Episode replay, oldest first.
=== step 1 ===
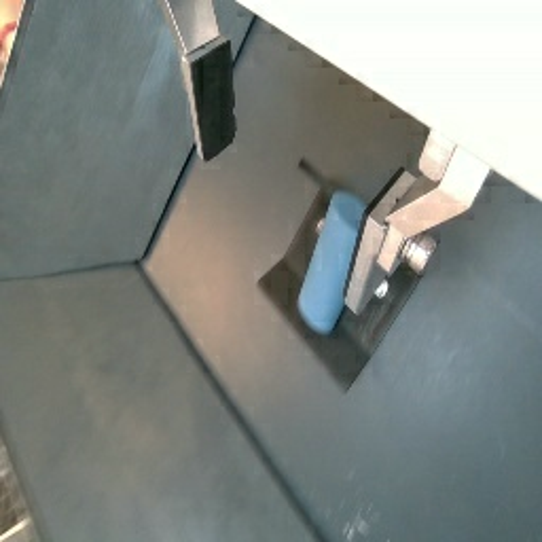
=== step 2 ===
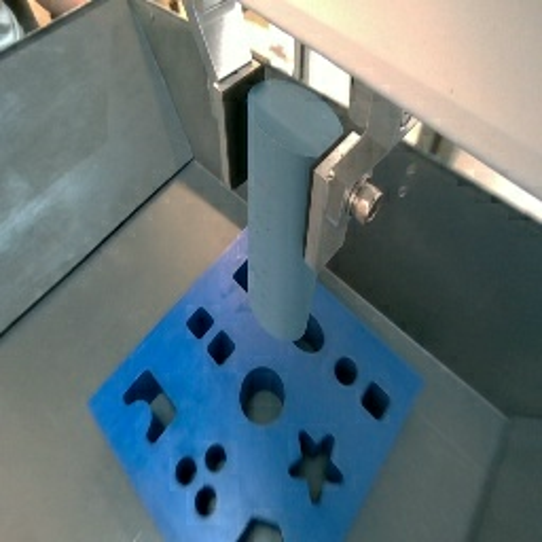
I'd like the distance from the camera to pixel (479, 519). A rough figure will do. The depth of pixel (479, 519) is 30 cm.
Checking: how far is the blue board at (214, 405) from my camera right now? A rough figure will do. The blue board at (214, 405) appears at a camera distance of 31 cm.
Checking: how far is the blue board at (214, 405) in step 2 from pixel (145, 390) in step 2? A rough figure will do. A string stretched from the blue board at (214, 405) in step 2 to pixel (145, 390) in step 2 would measure 8 cm.
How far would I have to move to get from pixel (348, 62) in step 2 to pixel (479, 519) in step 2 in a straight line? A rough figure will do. Between pixel (348, 62) in step 2 and pixel (479, 519) in step 2, the distance is 35 cm.
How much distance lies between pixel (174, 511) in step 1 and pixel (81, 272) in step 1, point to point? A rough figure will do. Straight-line distance, pixel (174, 511) in step 1 to pixel (81, 272) in step 1: 28 cm.
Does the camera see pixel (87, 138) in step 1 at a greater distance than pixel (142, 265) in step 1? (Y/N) N
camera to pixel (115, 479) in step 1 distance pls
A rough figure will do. Pixel (115, 479) in step 1 has a depth from the camera of 35 cm.
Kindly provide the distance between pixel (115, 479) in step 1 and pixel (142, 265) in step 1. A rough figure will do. Pixel (115, 479) in step 1 and pixel (142, 265) in step 1 are 21 cm apart.
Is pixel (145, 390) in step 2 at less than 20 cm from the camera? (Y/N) N
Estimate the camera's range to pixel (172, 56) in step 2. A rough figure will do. Relative to the camera, pixel (172, 56) in step 2 sits at a depth of 48 cm.
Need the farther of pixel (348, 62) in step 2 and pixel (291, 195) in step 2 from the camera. Between pixel (291, 195) in step 2 and pixel (348, 62) in step 2, the one that lies farther from the camera is pixel (291, 195) in step 2.
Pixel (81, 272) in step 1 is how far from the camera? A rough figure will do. The picture puts pixel (81, 272) in step 1 at a depth of 46 cm.
